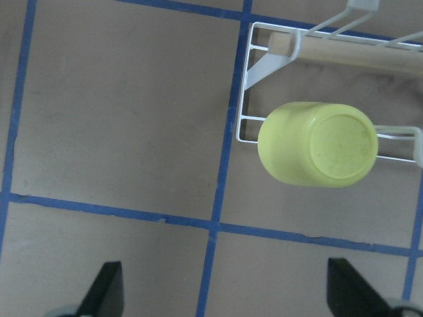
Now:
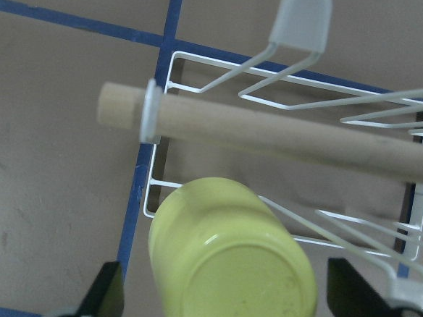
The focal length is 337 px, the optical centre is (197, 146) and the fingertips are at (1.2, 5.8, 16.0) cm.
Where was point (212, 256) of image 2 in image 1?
[321, 123]
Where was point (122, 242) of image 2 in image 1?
[221, 162]
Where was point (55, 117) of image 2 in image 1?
[169, 76]
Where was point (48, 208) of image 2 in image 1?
[168, 140]
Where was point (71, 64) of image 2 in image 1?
[178, 37]
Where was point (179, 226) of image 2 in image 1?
[295, 118]
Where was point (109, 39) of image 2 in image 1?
[204, 17]
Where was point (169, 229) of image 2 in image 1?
[287, 122]
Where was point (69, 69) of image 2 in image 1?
[177, 41]
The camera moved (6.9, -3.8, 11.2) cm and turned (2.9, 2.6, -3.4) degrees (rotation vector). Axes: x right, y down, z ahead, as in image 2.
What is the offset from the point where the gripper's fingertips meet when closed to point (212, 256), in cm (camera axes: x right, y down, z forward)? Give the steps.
Match in image 1: (321, 123)
Lens distortion: small
Without the rotation = (321, 123) rotated by (-2.9, -2.6, 3.4) degrees = (304, 147)
Parallax in y = 147 - 256 = -109 px
Pixels from centre = 147 - 146 = 1 px
Depth = (focal length * move down - pixels from centre * move ahead) / parallax = (337 * (-3.8) - 1 * 11.2) / (-109) = (-1280.6 - 11.2) / (-109) = -1291.8 / (-109) = 11.9 cm
Right of the camera = (x - centre x) * depth / focal length = (212 - 197) * 11.9 / 337 = 0.5 cm
Down from the camera = (y - centre y) * depth / focal length = (256 - 146) * 11.9 / 337 = 3.9 cm
Offset = (right, down, depth) - fingertips = (0.5, 3.9, 11.9) - (1.2, 5.8, 16.0) = (-0.7, -1.9, -4.1) cm
Would the fingertips close on that exact spot? no
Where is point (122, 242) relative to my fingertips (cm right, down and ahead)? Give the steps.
Match in image 1: (221, 162)
Lens distortion: small
Without the rotation = (221, 162) rotated by (-2.9, -2.6, 3.4) degrees = (204, 180)
Parallax in x = 204 - 122 = 82 px
Pixels from centre = 204 - 197 = 7 px
Depth = (focal length * move right - pixels from centre * move ahead) / parallax = (337 * 6.9 - 7 * 11.2) / 82 = (2325.3 - 78.4) / 82 = 2246.9 / 82 = 27.4 cm
Right of the camera = (x - centre x) * depth / focal length = (122 - 197) * 27.4 / 337 = -6.1 cm
Down from the camera = (y - centre y) * depth / focal length = (242 - 146) * 27.4 / 337 = 7.8 cm
Offset = (right, down, depth) - fingertips = (-6.1, 7.8, 27.4) - (1.2, 5.8, 16.0) = (-7.3, 2.0, 11.4) cm
Would the fingertips close on that exact spot? no
